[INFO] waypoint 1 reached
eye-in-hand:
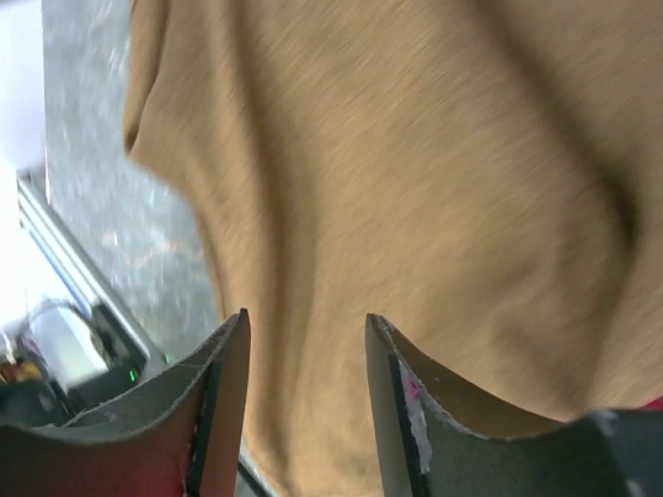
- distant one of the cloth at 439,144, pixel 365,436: Pixel 365,436.
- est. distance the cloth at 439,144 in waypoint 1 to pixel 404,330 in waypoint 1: 10 cm.
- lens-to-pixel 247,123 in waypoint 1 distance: 23 cm.
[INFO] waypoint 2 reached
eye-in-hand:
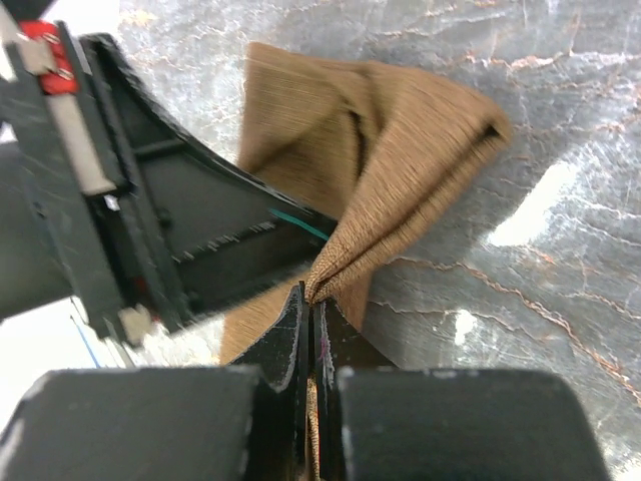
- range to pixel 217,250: 15 cm.
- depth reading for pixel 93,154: 11 cm.
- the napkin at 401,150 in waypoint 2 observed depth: 13 cm.
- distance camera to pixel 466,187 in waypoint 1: 20 cm.
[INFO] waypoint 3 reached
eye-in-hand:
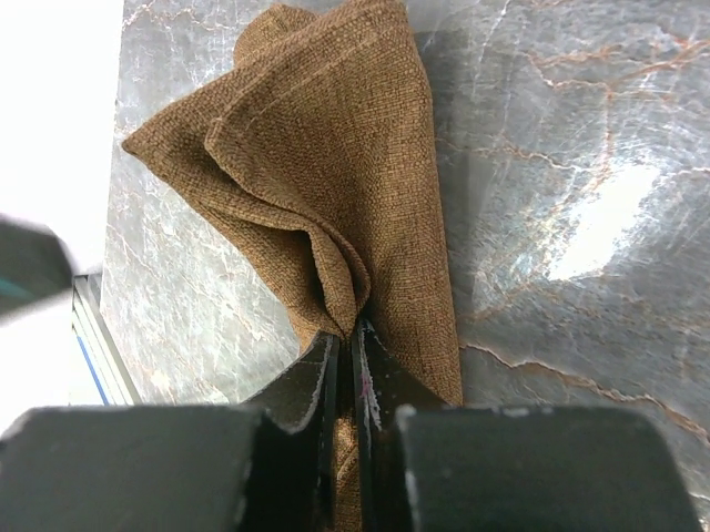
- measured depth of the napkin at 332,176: 13 cm.
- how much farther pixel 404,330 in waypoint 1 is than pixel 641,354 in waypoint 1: 8 cm.
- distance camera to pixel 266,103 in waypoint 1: 23 cm.
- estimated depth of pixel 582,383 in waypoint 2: 13 cm.
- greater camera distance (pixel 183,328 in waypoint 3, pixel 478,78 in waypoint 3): Pixel 183,328 in waypoint 3.
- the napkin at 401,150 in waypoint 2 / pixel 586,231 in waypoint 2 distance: 6 cm.
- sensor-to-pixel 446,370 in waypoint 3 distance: 13 cm.
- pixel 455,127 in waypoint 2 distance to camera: 12 cm.
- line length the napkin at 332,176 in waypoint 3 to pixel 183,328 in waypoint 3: 20 cm.
